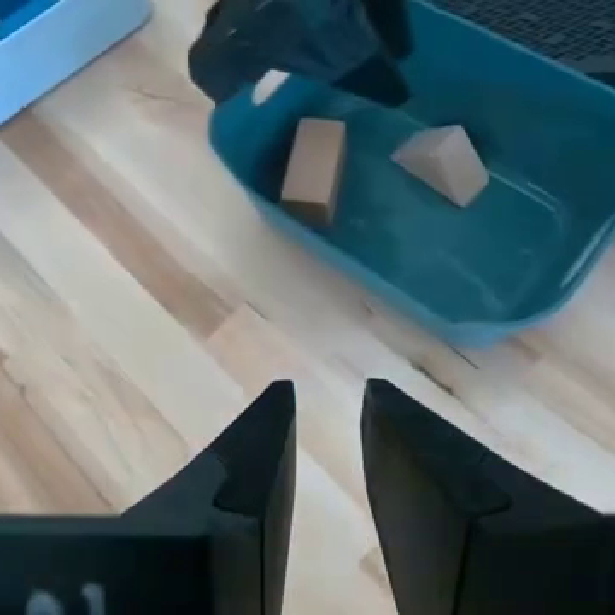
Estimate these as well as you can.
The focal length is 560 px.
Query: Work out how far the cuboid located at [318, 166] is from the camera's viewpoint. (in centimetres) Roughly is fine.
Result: Its depth is about 34 cm.
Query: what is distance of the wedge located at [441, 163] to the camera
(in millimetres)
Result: 338 mm from the camera.
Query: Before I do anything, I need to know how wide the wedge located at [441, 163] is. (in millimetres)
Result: Best guess: 37 mm.
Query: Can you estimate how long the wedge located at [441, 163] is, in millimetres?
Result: Roughly 55 mm.
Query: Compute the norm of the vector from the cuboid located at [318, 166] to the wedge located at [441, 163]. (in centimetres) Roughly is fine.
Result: The distance is about 8 cm.
